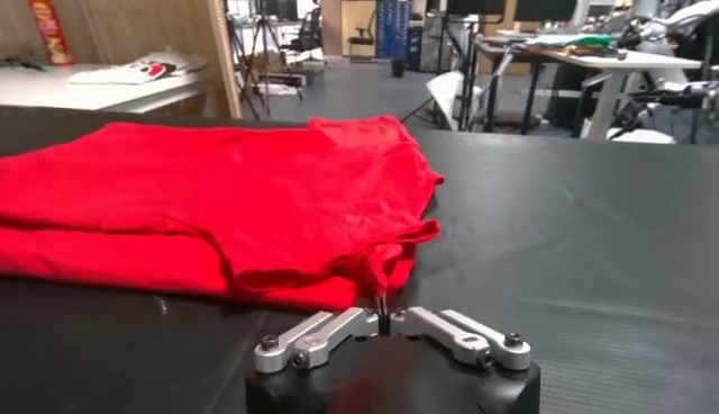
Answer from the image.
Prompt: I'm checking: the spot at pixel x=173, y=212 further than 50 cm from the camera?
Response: Nope

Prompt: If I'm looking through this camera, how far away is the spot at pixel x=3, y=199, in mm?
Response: 328 mm

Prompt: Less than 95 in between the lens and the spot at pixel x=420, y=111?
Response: Nope

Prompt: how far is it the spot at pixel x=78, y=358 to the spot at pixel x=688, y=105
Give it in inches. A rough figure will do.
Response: 62 in

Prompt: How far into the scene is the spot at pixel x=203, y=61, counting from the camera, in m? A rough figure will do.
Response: 1.19 m

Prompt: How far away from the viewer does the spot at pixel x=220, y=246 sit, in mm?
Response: 270 mm

